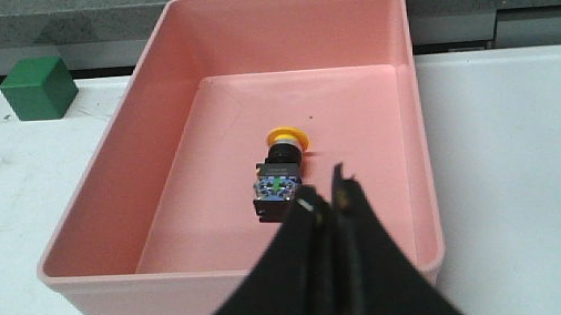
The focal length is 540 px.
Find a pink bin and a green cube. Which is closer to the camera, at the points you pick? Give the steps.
Pink bin: pixel (159, 236), depth ≈ 45.5 cm
Green cube: pixel (38, 89), depth ≈ 56.7 cm
Comparison: 45.5 < 56.7
Closer: pink bin
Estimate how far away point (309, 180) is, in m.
0.486
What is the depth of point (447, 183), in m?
0.467
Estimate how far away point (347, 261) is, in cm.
8.4
